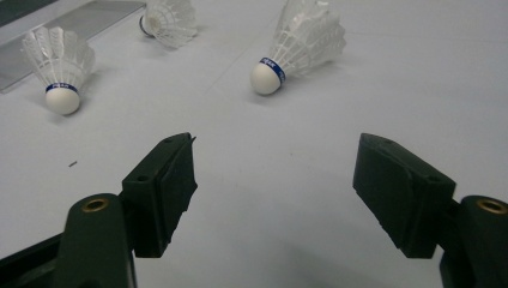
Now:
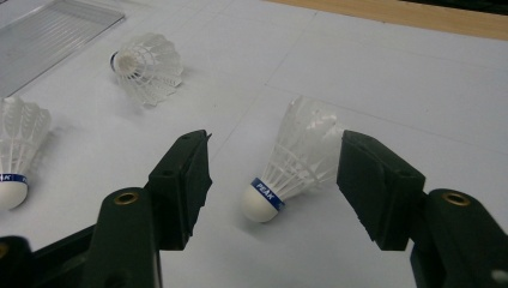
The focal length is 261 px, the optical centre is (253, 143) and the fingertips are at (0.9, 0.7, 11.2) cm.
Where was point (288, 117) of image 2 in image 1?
[286, 7]
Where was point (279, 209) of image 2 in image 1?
[281, 79]
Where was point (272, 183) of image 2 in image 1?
[276, 59]
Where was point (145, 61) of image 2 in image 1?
[167, 21]
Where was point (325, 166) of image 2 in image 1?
[322, 43]
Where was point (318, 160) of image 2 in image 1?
[315, 40]
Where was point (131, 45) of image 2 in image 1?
[156, 3]
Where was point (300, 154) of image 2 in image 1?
[300, 36]
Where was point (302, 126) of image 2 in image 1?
[300, 15]
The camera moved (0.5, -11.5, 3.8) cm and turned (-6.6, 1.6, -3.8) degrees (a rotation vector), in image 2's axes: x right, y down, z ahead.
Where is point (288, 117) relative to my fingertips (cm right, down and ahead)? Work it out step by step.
In image 1: (286, 7)
Lens distortion: small
Without the rotation = (286, 7) rotated by (6.6, -1.6, 3.8) degrees = (291, -31)
Shift in y = -31 − 117 = -148 px
Pixels from centre = -31 − 143 = -174 px
Depth = (focal length × move down − pixels from centre × move ahead) ÷ shift = (261 × (-11.5) − (-174) × 3.8) ÷ (-148) = (-3001.5 − (-661.2)) ÷ (-148) = -2340.3 ÷ (-148) = 15.8 cm
Right of the camera = (x − centre x) × depth ÷ focal length = (288 − 253) × 15.8 ÷ 261 = 2.1 cm
Down from the camera = (y − centre y) × depth ÷ focal length = (117 − 143) × 15.8 ÷ 261 = -1.6 cm
From the fingertips = (right, down, depth) − fingertips = (2.1, -1.6, 15.8) − (0.9, 0.7, 11.2) = (1.2, -2.3, 4.6) cm
Between the fingers? no
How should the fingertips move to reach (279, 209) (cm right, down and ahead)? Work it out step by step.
In image 1: (281, 79)
Lens distortion: small
Without the rotation = (281, 79) rotated by (6.6, -1.6, 3.8) degrees = (280, 48)
Shift in y = 48 − 209 = -161 px
Pixels from centre = 48 − 143 = -95 px
Depth = (focal length × move down − pixels from centre × move ahead) ÷ shift = (261 × (-11.5) − (-95) × 3.8) ÷ (-161) = (-3001.5 − (-361)) ÷ (-161) = -2640.5 ÷ (-161) = 16.4 cm
Right of the camera = (x − centre x) × depth ÷ focal length = (279 − 253) × 16.4 ÷ 261 = 1.6 cm
Down from the camera = (y − centre y) × depth ÷ focal length = (209 − 143) × 16.4 ÷ 261 = 4.1 cm
From the fingertips = (right, down, depth) − fingertips = (1.6, 4.1, 16.4) − (0.9, 0.7, 11.2) = (0.7, 3.4, 5.2) cm
Between the fingers? no
